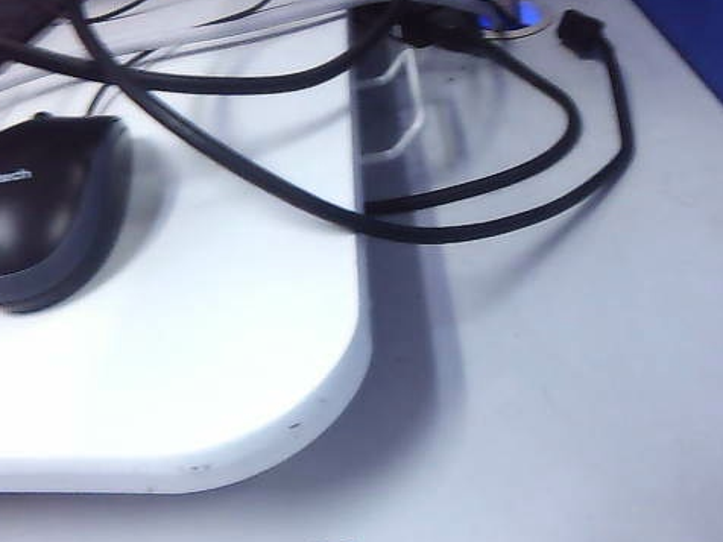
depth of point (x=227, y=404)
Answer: 184 mm
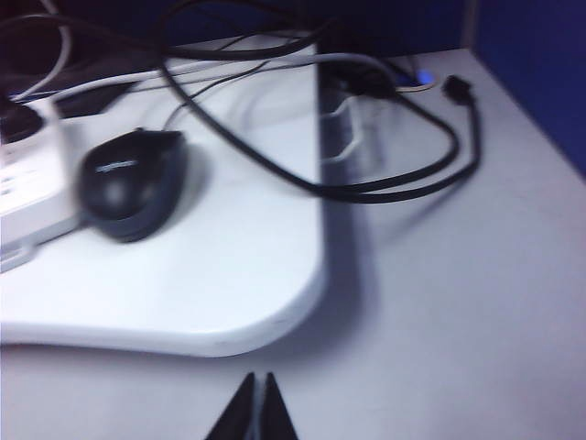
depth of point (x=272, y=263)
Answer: 201 mm
